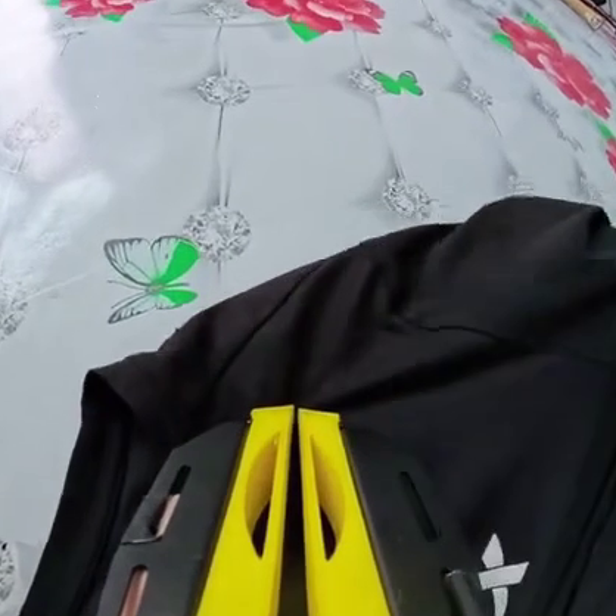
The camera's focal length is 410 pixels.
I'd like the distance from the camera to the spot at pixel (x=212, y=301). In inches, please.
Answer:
7.6
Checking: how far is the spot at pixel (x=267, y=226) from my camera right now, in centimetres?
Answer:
22.1
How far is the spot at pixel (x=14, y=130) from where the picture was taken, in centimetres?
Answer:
21.2
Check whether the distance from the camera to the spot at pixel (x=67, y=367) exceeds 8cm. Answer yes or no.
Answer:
yes
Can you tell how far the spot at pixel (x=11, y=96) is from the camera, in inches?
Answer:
8.8
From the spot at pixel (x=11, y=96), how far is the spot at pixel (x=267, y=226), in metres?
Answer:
0.202
